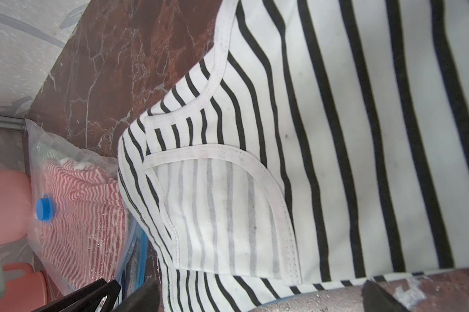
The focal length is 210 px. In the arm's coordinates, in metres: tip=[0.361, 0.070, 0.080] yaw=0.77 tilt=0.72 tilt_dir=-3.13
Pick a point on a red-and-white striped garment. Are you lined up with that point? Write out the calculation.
Red-and-white striped garment: pixel (82, 236)
Where the gripper would land, going straight down: (287, 265)
Error right in the picture ≈ -0.361 m
Error up in the picture ≈ -0.044 m (as if seen from straight overhead; perspective puts the point's pixel above the landing spot)
Picture right, in the arm's axes = (cos(yaw), sin(yaw)) = (cos(0.77), sin(0.77)) = (0.718, 0.696)
Picture up, in the arm's axes = (-sin(yaw), cos(yaw)) = (-0.696, 0.718)
Move = error right × picture right + error up × picture up = -0.361 × (0.718, 0.696) + (-0.044) × (-0.696, 0.718) = (-0.229, -0.283) m
New position = tip + move = (0.361, 0.070) + (-0.229, -0.283) = (0.132, -0.213) m
Length of the move = √((-0.229)² + (-0.283)²) = 0.364 m
Lined up (within 0.02 m)? 0.364 ≥ 0.02, so no
